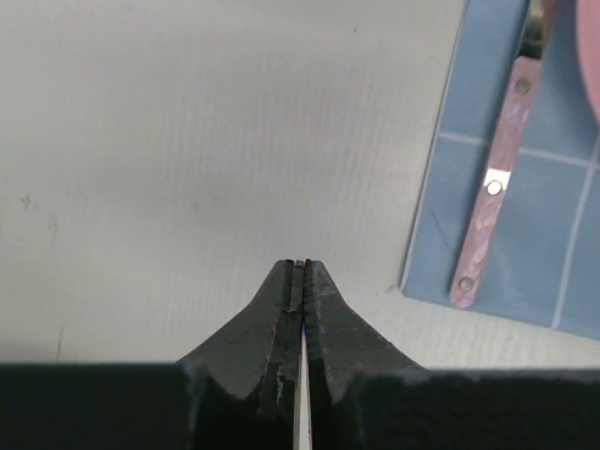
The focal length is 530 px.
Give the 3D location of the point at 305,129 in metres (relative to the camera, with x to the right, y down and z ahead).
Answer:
(0.003, -0.045, 0.251)

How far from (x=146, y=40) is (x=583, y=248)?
0.229m

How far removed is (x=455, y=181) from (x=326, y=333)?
0.171 meters

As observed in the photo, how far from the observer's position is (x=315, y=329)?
9.4 centimetres

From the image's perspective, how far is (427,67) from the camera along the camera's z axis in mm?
240

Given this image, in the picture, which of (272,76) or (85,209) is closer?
(272,76)

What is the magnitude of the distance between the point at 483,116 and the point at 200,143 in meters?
0.134

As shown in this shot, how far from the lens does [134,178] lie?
265mm

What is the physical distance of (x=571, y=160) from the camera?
237 millimetres

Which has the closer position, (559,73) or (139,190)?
(559,73)

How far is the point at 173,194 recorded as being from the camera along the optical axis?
26.4 cm

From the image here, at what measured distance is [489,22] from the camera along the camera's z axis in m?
0.233

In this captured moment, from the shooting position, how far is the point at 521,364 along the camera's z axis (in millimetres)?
259

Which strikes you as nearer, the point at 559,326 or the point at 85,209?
the point at 559,326

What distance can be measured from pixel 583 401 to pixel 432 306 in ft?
0.759

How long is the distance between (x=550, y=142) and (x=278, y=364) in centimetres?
20.6

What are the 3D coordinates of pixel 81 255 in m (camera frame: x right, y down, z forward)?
(-0.112, 0.016, 0.274)

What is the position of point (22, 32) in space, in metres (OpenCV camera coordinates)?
(-0.137, -0.095, 0.259)

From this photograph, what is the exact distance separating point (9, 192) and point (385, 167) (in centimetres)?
19.2

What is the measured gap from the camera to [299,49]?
246mm

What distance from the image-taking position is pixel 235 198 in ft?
0.854
